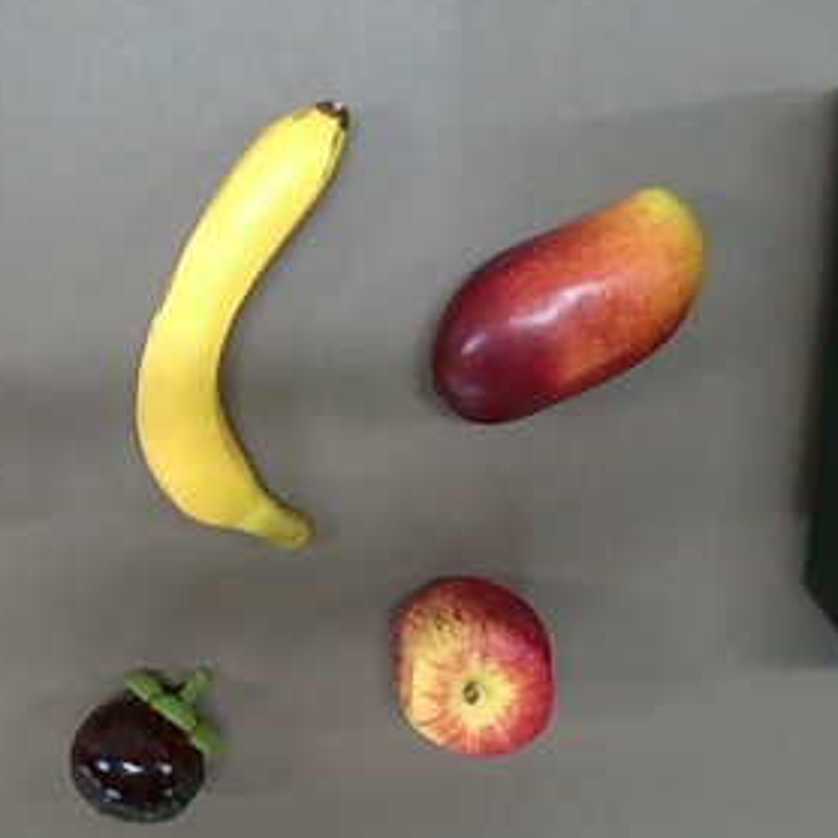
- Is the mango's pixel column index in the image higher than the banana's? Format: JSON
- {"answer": "yes"}
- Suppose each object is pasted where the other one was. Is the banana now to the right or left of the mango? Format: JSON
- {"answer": "right"}
